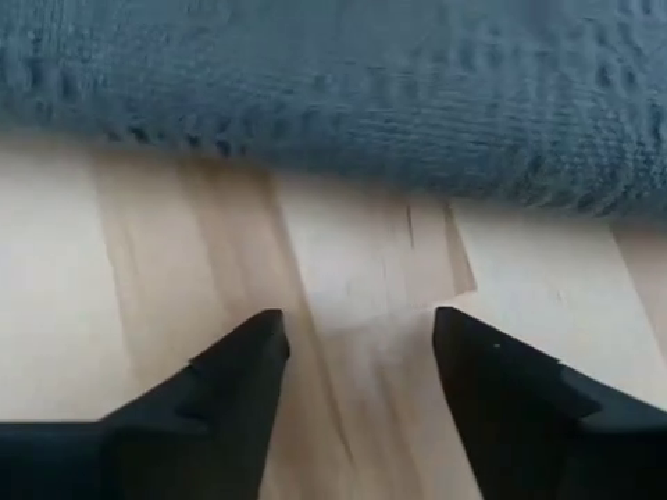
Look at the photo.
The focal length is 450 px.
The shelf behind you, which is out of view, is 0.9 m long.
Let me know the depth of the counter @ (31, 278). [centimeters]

About 10.2 cm.

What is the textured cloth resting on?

The cloth is resting on a light wooden surface.

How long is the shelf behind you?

It is 0.9 m long.

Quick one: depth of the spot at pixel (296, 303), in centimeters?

About 10.8 cm.

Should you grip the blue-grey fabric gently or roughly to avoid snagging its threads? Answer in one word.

Gently

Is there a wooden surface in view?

Yes, there is.

